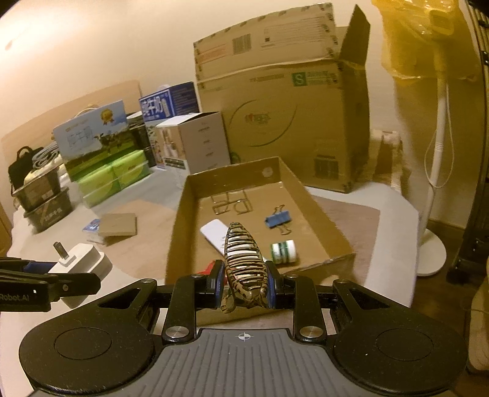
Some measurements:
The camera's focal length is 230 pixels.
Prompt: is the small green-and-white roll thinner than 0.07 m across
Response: Yes

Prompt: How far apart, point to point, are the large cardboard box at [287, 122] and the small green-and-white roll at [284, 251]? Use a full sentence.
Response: The distance from the large cardboard box to the small green-and-white roll is 0.283 m.

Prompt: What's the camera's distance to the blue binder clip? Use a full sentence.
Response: The scene depth at the blue binder clip is 0.390 m.

